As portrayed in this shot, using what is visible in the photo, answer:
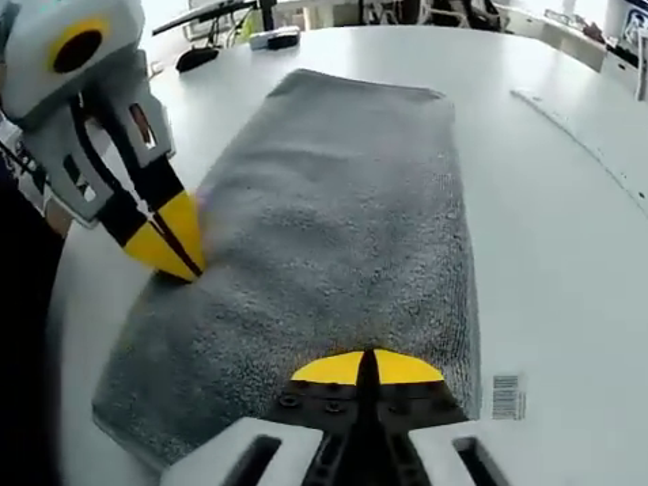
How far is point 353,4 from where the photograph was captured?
5.341ft

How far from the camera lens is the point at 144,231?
0.433 ft

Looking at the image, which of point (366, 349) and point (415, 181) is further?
point (415, 181)

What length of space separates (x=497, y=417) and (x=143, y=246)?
0.20m

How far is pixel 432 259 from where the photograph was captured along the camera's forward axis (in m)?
0.15

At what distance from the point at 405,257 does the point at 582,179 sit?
201mm

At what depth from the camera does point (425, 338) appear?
122 mm

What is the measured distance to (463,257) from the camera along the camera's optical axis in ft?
0.48

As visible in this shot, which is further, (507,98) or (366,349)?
(507,98)

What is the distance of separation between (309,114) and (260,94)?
106 millimetres

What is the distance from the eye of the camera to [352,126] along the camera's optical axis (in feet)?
0.78

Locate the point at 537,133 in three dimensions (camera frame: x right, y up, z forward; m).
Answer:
(0.223, 0.114, 0.225)

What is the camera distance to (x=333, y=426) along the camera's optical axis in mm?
65

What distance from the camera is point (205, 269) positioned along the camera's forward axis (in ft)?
0.52

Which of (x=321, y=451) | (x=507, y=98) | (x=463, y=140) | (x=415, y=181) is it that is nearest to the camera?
(x=321, y=451)

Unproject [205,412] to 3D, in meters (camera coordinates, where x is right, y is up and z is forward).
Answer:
(-0.058, -0.080, 0.111)

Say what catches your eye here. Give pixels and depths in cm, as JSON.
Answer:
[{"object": "small barcode tag", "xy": [510, 397], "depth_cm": 10.1}]

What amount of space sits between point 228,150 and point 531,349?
0.26 meters
